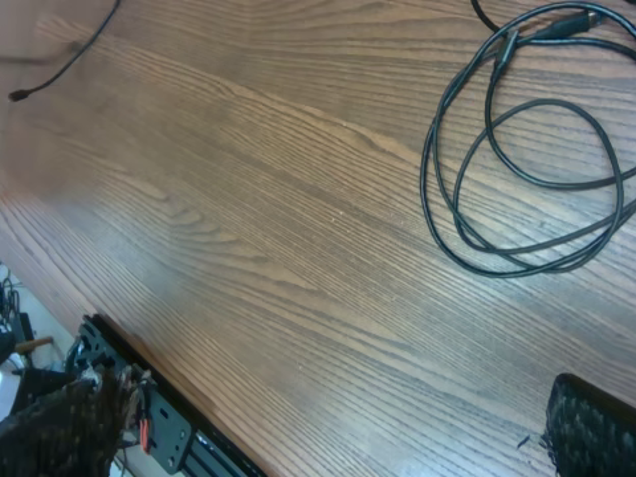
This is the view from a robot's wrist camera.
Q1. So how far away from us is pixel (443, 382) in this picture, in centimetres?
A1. 36.1 centimetres.

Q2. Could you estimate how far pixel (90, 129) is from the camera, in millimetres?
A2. 664 millimetres from the camera.

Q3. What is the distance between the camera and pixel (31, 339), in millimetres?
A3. 2337 millimetres, roughly.

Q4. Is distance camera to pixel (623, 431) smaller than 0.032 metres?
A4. no

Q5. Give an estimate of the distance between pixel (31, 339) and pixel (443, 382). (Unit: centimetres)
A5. 258.2 centimetres or so.

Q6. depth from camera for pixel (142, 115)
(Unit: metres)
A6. 0.600 metres.

